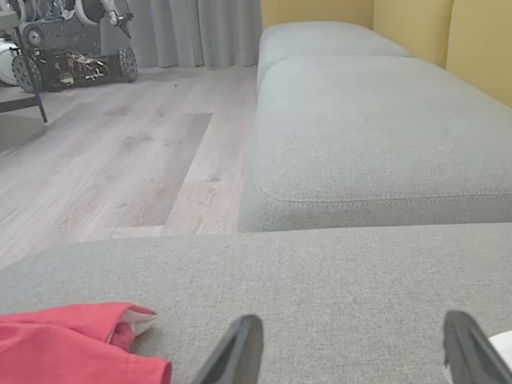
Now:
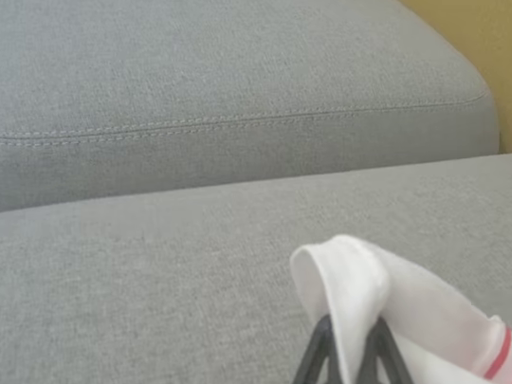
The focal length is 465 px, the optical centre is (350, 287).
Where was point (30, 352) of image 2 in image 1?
[328, 267]
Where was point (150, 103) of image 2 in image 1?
[370, 186]
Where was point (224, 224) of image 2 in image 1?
[419, 233]
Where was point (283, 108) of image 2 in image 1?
[453, 191]
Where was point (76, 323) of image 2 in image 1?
[347, 261]
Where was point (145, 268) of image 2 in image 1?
[378, 246]
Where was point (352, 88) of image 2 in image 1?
[503, 180]
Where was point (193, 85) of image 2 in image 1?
[397, 177]
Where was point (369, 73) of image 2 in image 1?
out of view
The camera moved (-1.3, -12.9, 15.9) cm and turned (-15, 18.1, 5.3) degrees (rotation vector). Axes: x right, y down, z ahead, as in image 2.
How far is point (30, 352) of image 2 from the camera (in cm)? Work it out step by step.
Same point in image 1: (328, 267)
Lens distortion: too large to triangulate
Depth by eye ≈ 17.8 cm
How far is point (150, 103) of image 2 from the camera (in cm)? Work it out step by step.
Same point in image 1: (370, 186)
Lens distortion: small
With the camera's turn undone = (370, 186) rotated by (15, -18.1, -5.3) degrees = (196, 45)
Parallax in y = 45 - 103 = -58 px
Pixels from centre = 45 - 287 = -242 px
Depth = (focal length · move down - pixels from centre · move ahead) / parallax = (465 · (-12.9) - (-242) · 15.9) / (-58) = (-5998.5 - (-3847.8)) / (-58) = -2150.7 / (-58) = 37.1 cm
